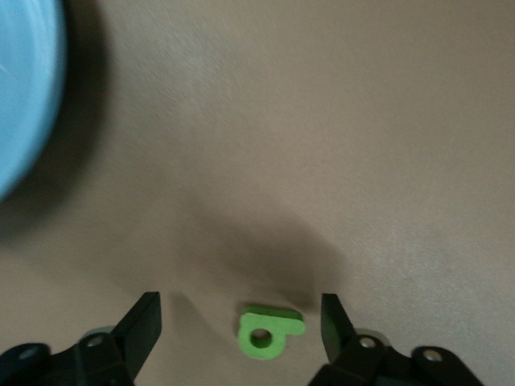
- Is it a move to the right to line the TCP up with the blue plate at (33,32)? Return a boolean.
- false
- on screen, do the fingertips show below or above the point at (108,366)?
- above
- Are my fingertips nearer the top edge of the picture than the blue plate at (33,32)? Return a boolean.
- false
